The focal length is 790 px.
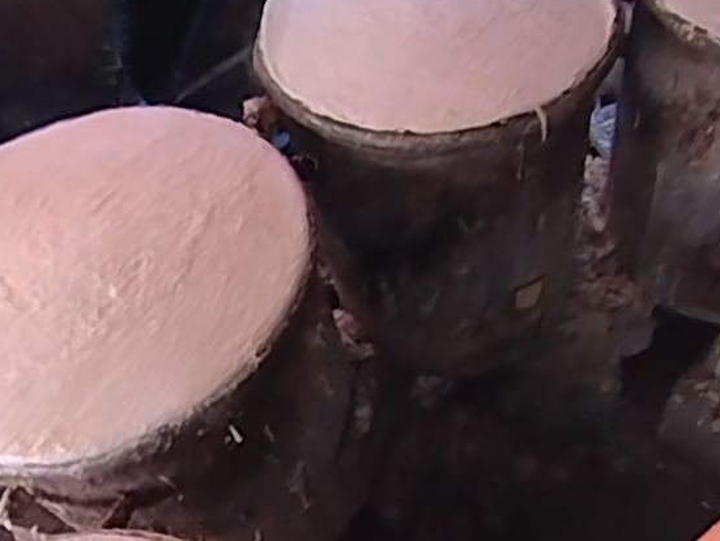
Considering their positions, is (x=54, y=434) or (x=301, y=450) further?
(x=301, y=450)

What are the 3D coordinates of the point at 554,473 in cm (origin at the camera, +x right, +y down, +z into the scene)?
(32.1, 33.5, 128.6)

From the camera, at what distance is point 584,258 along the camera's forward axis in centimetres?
119.9

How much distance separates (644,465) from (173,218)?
938 millimetres

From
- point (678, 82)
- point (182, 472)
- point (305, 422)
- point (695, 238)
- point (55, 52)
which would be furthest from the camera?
point (55, 52)

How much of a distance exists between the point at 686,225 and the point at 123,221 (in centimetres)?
69.3

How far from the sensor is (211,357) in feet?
2.074

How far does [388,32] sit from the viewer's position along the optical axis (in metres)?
0.822

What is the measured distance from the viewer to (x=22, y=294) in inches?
26.99

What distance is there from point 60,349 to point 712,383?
994mm

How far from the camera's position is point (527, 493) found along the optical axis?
1.268 metres

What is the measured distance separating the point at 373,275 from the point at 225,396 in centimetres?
41.4

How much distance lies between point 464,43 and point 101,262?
1.330 feet

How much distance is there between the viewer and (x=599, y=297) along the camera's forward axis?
3.809 ft

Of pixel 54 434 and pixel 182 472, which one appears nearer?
pixel 54 434

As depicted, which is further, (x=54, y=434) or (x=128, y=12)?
(x=128, y=12)

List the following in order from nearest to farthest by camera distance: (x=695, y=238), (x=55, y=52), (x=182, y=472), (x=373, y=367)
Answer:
1. (x=182, y=472)
2. (x=695, y=238)
3. (x=373, y=367)
4. (x=55, y=52)

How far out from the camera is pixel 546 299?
1.072 m

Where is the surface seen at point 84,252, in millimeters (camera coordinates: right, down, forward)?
(-234, -15, 699)

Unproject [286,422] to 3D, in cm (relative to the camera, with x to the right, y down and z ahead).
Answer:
(-6.8, 14.3, 75.5)

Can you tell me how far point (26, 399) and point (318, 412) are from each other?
27.7 cm

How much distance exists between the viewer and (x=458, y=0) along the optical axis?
831 mm

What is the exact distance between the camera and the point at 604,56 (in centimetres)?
78.2
